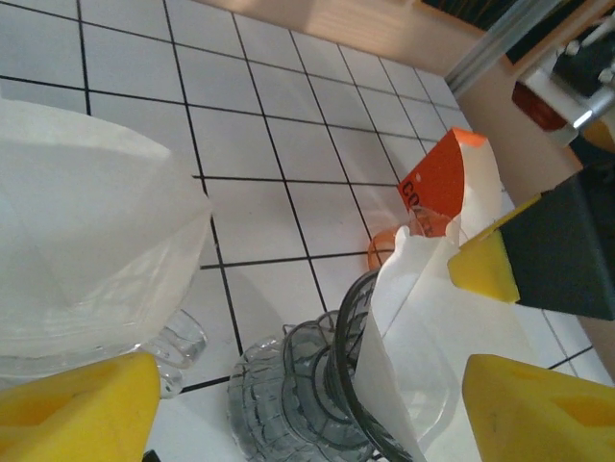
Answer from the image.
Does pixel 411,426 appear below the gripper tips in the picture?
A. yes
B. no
A
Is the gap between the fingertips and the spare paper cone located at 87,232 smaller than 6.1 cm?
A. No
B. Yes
A
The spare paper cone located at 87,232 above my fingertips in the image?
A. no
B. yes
B
